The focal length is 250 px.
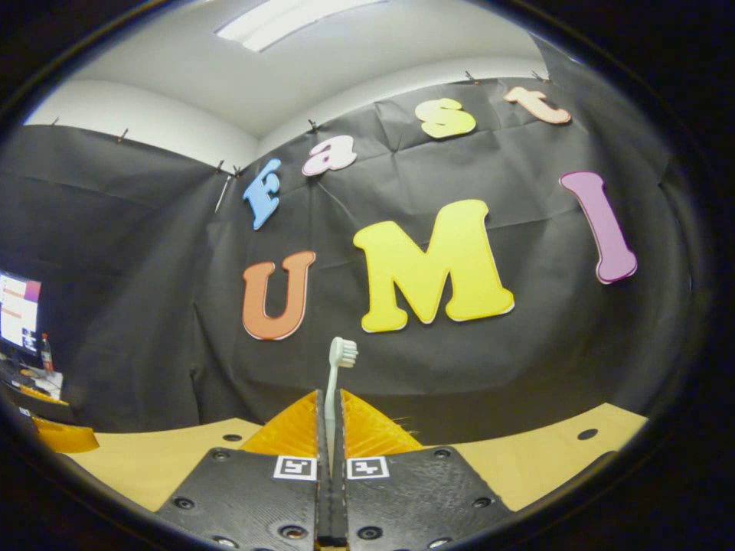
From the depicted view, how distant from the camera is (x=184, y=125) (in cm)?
105.3

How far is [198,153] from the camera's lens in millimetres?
1160

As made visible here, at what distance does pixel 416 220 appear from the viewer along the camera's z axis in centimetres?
62.5

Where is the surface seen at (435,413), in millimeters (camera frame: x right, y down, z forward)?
(166, 349, 462)

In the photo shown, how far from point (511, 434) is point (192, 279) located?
1.33 metres

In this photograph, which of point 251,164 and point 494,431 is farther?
point 251,164

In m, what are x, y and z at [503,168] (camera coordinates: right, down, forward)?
(0.382, -0.327, 0.538)

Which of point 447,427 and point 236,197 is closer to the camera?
point 447,427

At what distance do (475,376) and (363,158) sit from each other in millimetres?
810

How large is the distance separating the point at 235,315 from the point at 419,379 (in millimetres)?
711

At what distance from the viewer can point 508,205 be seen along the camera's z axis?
1.680 ft

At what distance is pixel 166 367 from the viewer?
2.236 feet

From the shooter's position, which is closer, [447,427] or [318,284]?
[447,427]

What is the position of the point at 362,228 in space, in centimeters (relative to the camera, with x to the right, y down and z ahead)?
(-1.2, -15.3, 69.5)

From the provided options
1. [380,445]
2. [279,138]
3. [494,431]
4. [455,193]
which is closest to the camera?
[380,445]

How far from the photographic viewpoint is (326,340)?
63.5 centimetres

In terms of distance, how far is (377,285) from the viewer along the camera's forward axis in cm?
62.4

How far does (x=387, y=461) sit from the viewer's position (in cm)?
6.2

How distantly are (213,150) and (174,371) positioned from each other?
63.38 inches

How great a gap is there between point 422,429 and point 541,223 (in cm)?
60.3

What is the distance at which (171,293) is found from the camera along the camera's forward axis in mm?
811

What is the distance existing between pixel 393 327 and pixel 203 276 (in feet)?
3.00

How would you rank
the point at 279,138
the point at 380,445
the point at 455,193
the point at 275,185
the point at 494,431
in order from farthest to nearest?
the point at 279,138
the point at 275,185
the point at 455,193
the point at 494,431
the point at 380,445
